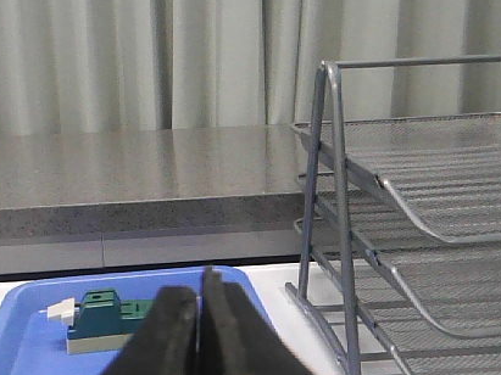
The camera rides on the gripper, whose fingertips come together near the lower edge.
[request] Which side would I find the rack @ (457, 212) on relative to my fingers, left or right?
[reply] Right
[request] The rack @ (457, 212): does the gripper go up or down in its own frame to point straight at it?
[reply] Down
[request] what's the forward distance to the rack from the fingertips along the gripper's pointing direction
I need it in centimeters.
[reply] About 29.6 centimetres
